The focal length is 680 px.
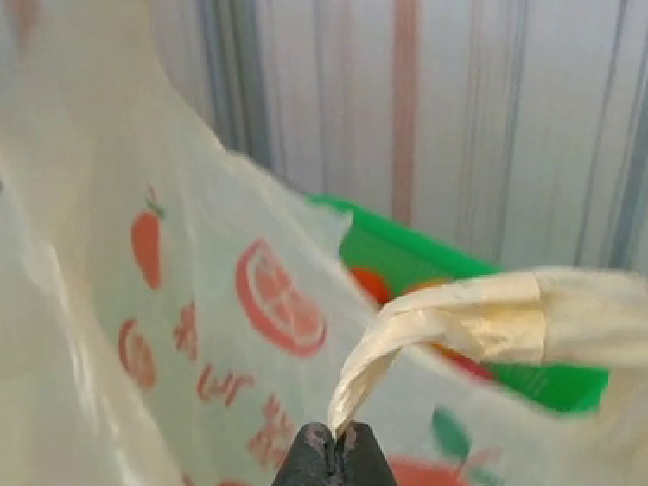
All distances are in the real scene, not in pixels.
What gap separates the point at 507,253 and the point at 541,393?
0.199 metres

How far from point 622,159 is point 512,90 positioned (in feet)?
0.393

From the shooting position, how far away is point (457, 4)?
0.638 m

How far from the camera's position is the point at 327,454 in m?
0.083

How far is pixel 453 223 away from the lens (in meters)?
0.758

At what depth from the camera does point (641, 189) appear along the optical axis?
1.865ft

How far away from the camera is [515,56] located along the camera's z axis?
2.002 ft

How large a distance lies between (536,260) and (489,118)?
0.150 metres

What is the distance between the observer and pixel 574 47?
0.564 metres

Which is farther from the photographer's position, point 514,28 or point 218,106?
point 218,106

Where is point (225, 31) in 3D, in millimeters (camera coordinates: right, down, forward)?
(-131, -281, 901)

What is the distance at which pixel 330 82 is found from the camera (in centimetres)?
82.3

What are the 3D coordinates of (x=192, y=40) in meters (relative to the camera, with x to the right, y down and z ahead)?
(-0.173, -0.266, 0.890)

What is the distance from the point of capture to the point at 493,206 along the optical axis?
0.703m

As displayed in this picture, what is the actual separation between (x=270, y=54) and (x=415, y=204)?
28.8cm

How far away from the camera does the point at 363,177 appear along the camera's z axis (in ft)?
2.784

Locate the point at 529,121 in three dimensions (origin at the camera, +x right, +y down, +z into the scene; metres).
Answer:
(0.191, -0.113, 0.628)

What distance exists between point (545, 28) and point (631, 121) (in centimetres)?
10.8

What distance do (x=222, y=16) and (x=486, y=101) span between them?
1.335 feet
